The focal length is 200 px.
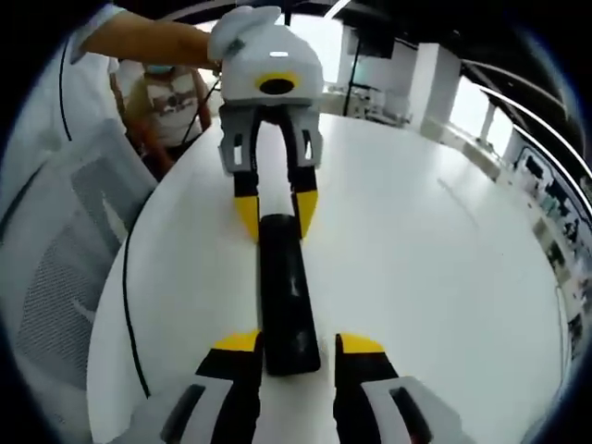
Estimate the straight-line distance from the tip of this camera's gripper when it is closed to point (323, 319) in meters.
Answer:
0.02

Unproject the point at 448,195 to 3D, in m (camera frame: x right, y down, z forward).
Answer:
(0.316, -0.090, 0.314)

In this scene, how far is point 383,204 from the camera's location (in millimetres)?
256

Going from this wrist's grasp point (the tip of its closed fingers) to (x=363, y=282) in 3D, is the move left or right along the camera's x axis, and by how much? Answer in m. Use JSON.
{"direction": "right", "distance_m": 0.050}

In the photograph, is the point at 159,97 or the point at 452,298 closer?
the point at 452,298

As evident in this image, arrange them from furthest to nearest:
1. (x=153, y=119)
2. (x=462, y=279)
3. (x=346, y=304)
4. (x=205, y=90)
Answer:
(x=205, y=90), (x=153, y=119), (x=462, y=279), (x=346, y=304)

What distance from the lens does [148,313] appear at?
127 mm

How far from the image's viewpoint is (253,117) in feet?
0.46

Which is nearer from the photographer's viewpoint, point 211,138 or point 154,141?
point 211,138

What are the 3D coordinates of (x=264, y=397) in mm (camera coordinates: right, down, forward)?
(-23, 110, 101)

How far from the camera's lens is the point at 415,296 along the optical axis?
16.3cm

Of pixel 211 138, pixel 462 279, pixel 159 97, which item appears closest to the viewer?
pixel 462 279

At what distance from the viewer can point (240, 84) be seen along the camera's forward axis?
91 millimetres

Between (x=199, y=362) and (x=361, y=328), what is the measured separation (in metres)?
0.13

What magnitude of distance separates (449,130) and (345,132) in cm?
327.3

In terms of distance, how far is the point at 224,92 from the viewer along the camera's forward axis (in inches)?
3.86

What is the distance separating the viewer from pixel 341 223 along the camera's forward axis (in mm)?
222

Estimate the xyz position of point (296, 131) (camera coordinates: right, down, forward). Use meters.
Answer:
(-0.001, -0.092, 0.152)

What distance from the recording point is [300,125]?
0.15 metres

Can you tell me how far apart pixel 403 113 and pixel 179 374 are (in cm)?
334.1

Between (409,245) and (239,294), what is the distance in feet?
0.64

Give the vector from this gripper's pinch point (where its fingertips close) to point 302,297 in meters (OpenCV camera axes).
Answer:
(-0.008, -0.012, 0.011)

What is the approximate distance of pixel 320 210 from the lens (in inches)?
9.17

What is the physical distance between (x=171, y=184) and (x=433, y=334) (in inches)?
15.27

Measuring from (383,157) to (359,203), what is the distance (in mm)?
214

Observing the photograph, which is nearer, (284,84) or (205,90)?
(284,84)

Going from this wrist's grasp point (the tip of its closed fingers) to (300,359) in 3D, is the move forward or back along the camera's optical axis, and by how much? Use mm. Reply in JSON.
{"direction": "back", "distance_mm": 19}
